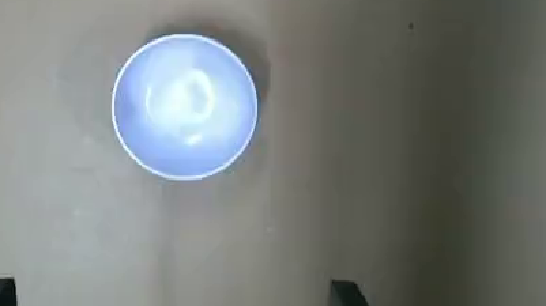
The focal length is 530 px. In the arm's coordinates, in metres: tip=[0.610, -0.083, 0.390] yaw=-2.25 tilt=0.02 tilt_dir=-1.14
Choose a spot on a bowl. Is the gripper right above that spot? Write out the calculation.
Bowl: at (184, 104)
Where the gripper would land: (198, 128)
Gap right in the picture ≈ -0.014 m
Gap up in the picture ≈ 0.025 m
Picture right, in the arm's axes = (cos(yaw), sin(yaw)) = (cos(-2.25), sin(-2.25)) = (-0.628, -0.778)
Picture up, in the arm's axes = (-sin(yaw), cos(yaw)) = (0.778, -0.628)
Move = gap right × picture right + gap up × picture up = -0.014 × (-0.628, -0.778) + 0.025 × (0.778, -0.628) = (0.028, -0.005) m
Target = tip + move = (0.610, -0.083) + (0.028, -0.005) = (0.638, -0.088) m
Length of the move = √(0.028² + (-0.005)²) = 0.028 m
Lined up (within 0.02 m)? 0.028 ≥ 0.02, so no
